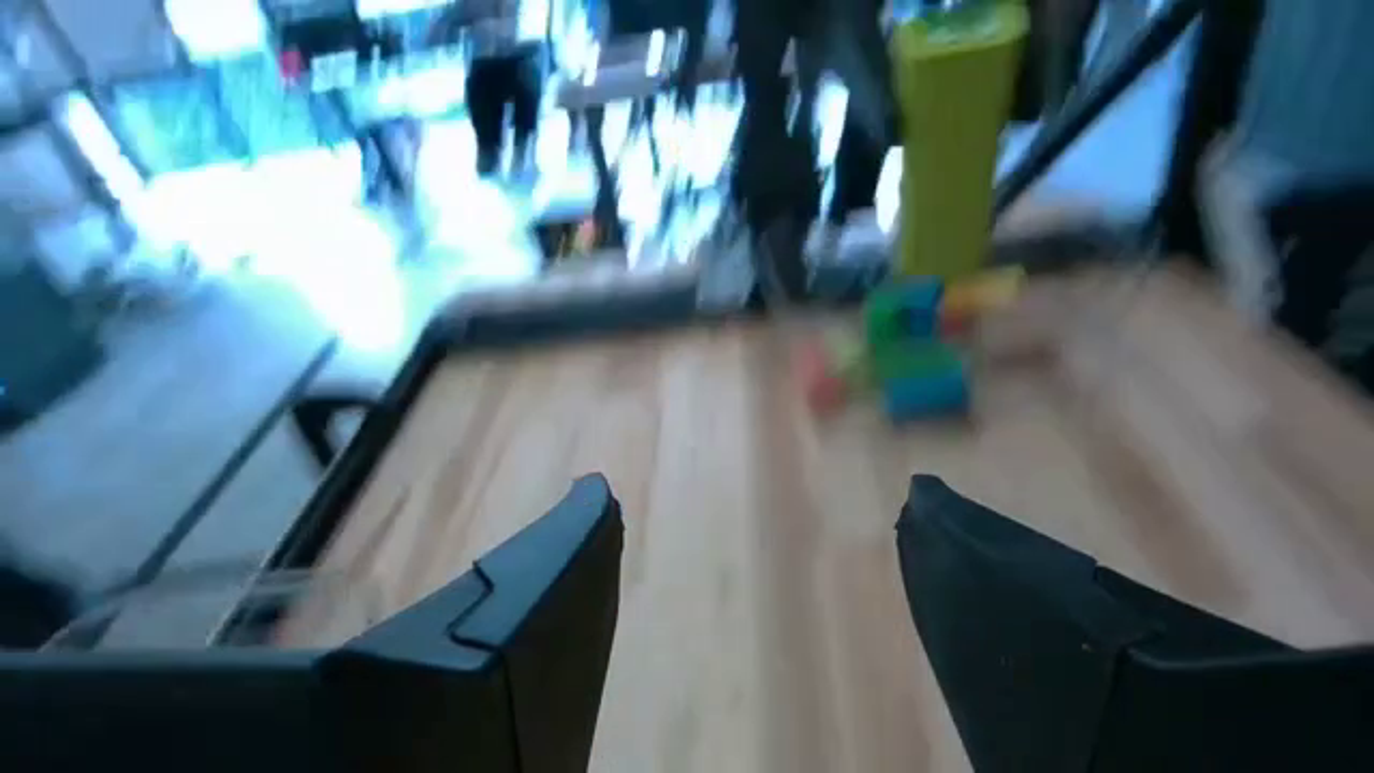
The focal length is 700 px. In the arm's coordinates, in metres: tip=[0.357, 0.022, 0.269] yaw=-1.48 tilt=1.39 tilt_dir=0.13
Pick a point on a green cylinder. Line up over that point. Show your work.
Green cylinder: pixel (956, 50)
Going straight down, the gripper lands: below the image
Error right in the image ≈ 0.057 m
Error up in the image ≈ 0.078 m
Image right, in the arm's axes = (cos(yaw), sin(yaw)) = (cos(-1.48), sin(-1.48)) = (0.091, -0.996)
Image up, in the arm's axes = (-sin(yaw), cos(yaw)) = (0.996, 0.091)
Move = error right × image right + error up × image up = 0.057 × (0.091, -0.996) + 0.078 × (0.996, 0.091) = (0.083, -0.050) m
Goal = tip + move = (0.357, 0.022) + (0.083, -0.050) = (0.440, -0.028) m
Length of the move = √(0.083² + (-0.050)²) = 0.097 m
Lined up before moving (within 0.02 m)? 0.097 ≥ 0.02, so no
